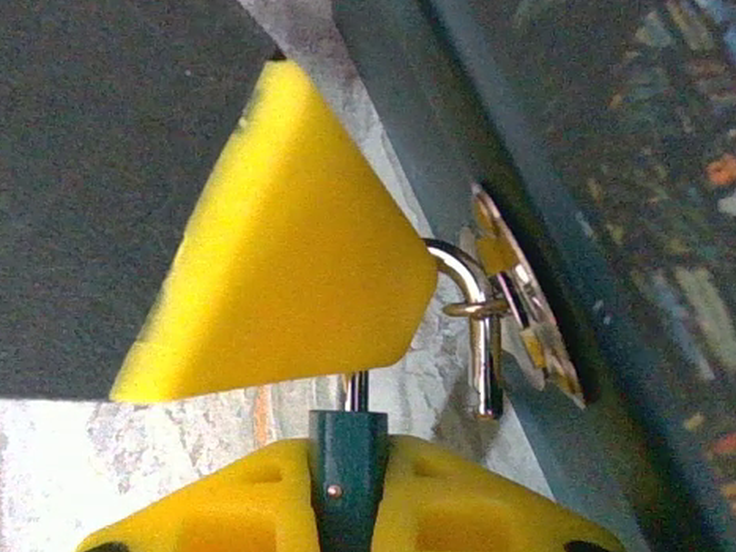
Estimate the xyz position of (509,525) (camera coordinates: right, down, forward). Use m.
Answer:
(0.016, 0.028, 0.071)

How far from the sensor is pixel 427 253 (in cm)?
7.2

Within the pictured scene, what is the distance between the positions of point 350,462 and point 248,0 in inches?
4.24

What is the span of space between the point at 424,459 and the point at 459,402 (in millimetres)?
37

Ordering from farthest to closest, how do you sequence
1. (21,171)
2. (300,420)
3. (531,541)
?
(300,420) > (531,541) > (21,171)

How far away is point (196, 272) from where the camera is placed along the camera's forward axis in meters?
0.050

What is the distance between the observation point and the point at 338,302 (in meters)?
0.062

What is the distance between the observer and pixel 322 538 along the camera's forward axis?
0.244 ft

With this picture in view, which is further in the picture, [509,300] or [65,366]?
[509,300]

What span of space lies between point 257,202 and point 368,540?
4.4cm

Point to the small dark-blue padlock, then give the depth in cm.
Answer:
[347,525], 7.4 cm

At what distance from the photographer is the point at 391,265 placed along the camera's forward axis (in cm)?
6.6

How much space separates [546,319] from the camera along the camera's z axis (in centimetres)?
7.2

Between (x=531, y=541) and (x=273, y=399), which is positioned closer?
(x=531, y=541)

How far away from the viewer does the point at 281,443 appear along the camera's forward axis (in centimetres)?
9.2

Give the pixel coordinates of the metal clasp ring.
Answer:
(490,336)

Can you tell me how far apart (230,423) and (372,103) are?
0.072 m

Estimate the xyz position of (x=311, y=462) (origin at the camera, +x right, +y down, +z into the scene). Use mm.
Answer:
(-8, 25, 83)

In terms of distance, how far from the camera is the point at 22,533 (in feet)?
0.397

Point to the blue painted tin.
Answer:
(714, 179)
